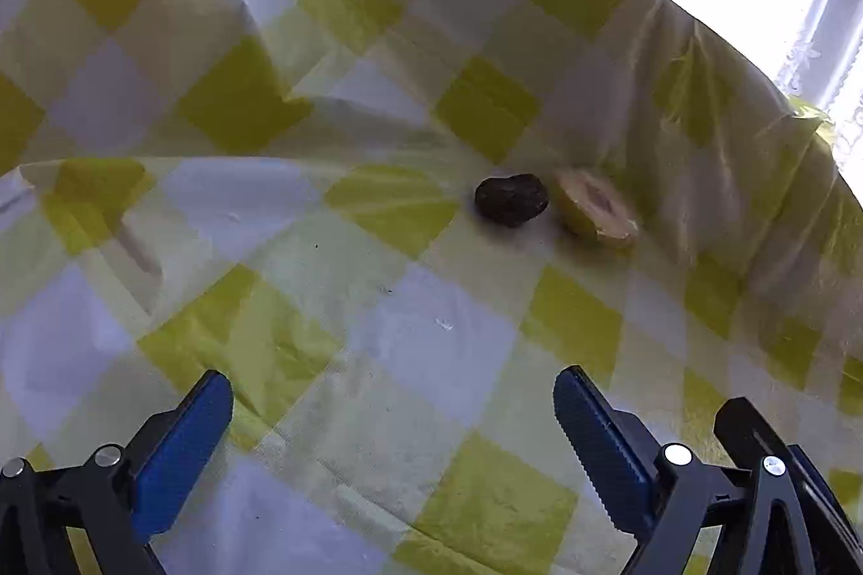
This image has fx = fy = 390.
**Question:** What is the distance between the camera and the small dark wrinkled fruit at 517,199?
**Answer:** 20.4 cm

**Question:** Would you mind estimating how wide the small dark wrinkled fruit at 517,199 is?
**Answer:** 2.8 cm

